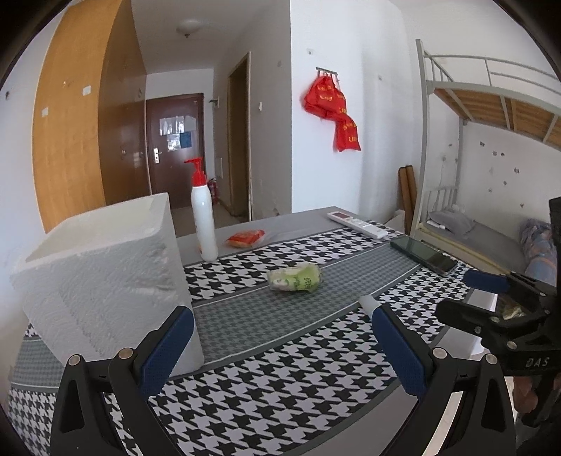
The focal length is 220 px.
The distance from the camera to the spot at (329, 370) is 7.9 in.
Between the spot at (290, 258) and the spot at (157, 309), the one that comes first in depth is the spot at (157, 309).
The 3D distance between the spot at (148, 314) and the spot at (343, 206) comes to 71.2 in.
